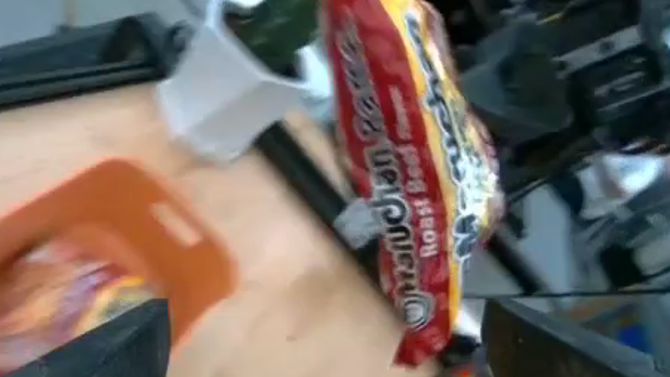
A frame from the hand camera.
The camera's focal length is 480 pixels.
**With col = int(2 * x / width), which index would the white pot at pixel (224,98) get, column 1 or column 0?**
column 0

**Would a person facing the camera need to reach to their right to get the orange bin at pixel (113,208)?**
yes

